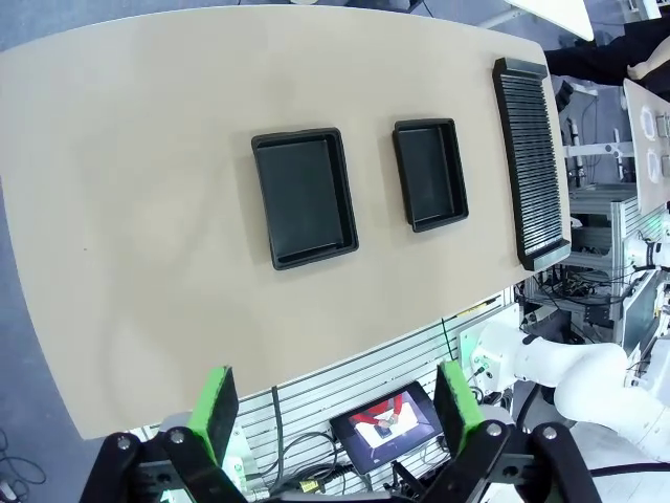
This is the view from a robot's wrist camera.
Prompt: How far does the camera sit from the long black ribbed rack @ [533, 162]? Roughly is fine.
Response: 78 centimetres

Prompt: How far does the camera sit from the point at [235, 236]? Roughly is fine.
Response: 52 centimetres

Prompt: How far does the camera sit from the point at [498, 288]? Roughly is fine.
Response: 79 centimetres

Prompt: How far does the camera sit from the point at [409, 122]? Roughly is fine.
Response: 60 centimetres

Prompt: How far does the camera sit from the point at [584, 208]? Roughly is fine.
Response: 177 centimetres

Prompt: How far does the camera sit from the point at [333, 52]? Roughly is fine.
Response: 56 centimetres

